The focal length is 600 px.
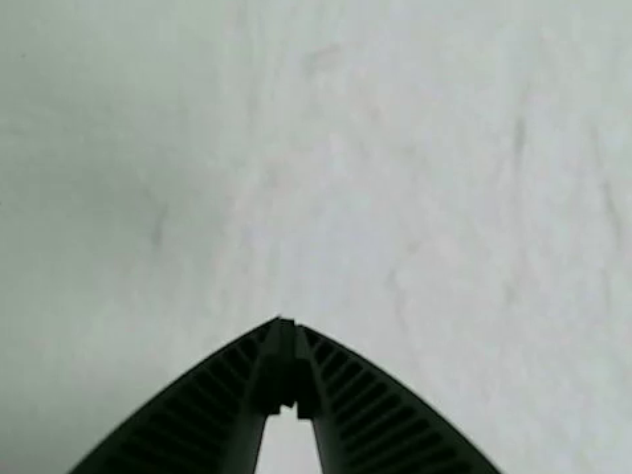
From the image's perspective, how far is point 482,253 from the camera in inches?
7.21

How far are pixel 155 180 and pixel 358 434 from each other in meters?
0.124

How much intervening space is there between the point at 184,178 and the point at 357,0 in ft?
0.252

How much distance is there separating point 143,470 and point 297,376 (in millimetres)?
40

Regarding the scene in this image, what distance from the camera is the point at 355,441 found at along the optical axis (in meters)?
0.094

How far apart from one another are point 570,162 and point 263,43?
0.101m

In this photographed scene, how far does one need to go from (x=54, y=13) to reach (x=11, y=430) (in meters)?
0.136

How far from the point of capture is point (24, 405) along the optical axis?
0.197m

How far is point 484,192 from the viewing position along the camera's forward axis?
183 mm

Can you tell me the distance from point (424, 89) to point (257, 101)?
0.170 feet

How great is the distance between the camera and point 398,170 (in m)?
0.185

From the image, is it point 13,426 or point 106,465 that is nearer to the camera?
point 106,465

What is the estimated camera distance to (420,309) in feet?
0.607

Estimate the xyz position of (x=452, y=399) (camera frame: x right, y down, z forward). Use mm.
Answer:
(42, 51, 184)

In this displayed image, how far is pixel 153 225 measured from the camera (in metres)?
0.193

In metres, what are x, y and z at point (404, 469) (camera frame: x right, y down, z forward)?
(0.013, 0.034, 0.088)

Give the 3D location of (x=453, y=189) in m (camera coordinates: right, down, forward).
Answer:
(0.042, -0.014, 0.184)

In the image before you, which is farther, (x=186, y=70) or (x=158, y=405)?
(x=186, y=70)

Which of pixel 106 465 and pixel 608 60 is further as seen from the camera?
pixel 608 60

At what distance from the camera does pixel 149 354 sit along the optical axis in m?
0.193

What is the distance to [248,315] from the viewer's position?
19.0 cm
